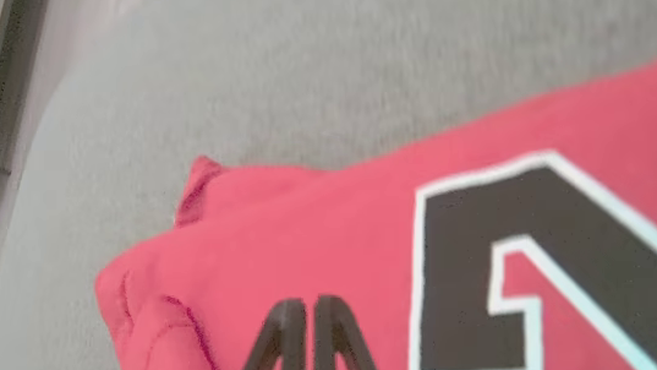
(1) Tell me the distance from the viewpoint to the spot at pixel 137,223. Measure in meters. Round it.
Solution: Looks like 0.28m.
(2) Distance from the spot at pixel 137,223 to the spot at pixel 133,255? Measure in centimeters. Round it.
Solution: It comes to 9cm.
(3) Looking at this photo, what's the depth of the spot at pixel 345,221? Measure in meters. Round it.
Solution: The camera is 0.13m from the spot at pixel 345,221.
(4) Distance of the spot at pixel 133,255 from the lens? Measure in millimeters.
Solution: Somewhere near 201mm.
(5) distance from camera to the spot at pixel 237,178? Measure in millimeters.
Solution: It's roughly 199mm from the lens.
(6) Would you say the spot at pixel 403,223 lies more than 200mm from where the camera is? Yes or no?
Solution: No
